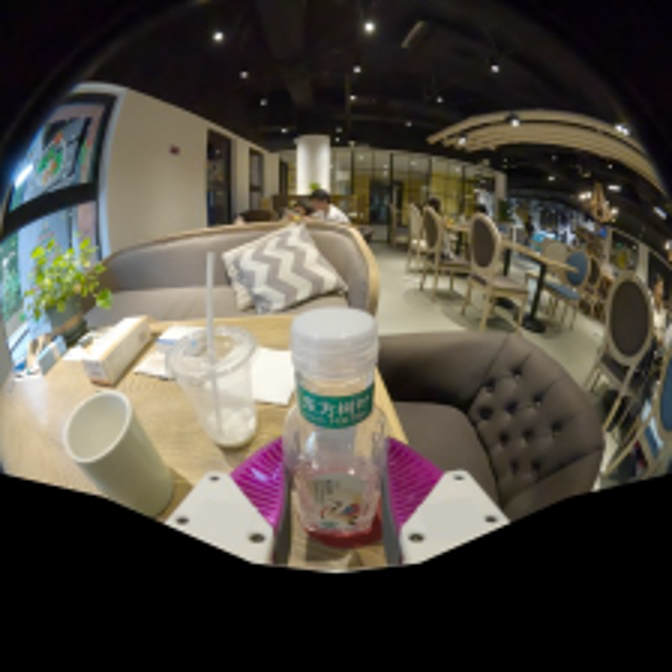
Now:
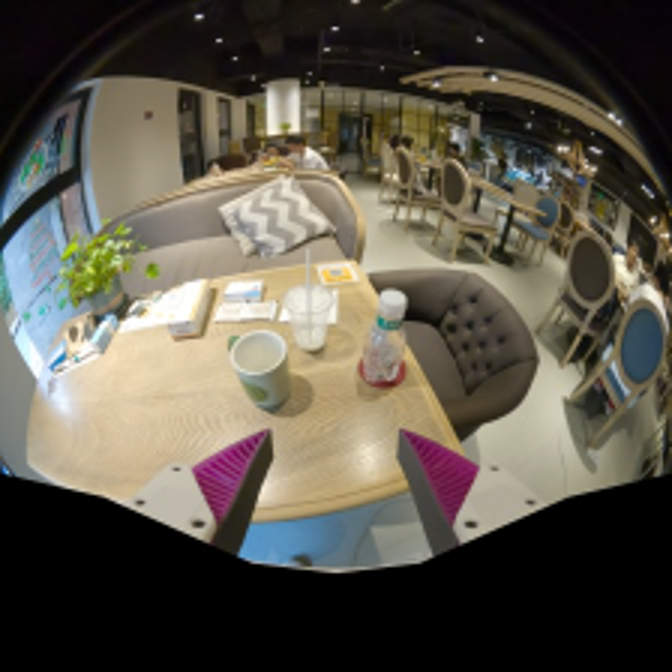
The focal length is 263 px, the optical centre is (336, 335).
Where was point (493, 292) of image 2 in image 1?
[544, 358]
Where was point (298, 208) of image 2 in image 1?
[304, 259]
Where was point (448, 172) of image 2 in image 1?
[477, 228]
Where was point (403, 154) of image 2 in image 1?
[430, 214]
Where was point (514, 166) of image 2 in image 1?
[539, 229]
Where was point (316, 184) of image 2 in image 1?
[329, 235]
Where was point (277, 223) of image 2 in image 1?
[278, 274]
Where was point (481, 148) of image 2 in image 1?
[507, 211]
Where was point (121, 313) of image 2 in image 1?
[73, 339]
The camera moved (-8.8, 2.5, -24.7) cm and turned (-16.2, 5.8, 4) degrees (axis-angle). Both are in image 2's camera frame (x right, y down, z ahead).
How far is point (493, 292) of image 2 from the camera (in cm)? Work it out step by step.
Match in image 1: (544, 358)
Lens distortion: too large to triangulate
Depth ≈ 74.1 cm
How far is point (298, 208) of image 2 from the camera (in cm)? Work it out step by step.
Match in image 1: (304, 259)
Lens distortion: too large to triangulate
Depth ≈ 121.8 cm
